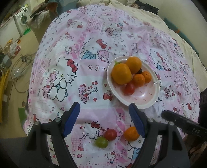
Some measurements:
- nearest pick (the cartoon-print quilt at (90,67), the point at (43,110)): The point at (43,110)
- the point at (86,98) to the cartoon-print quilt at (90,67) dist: 3.8 inches
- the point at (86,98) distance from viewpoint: 7.9 inches
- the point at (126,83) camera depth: 9.1 inches
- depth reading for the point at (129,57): 11.1 inches
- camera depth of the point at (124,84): 9.0 inches
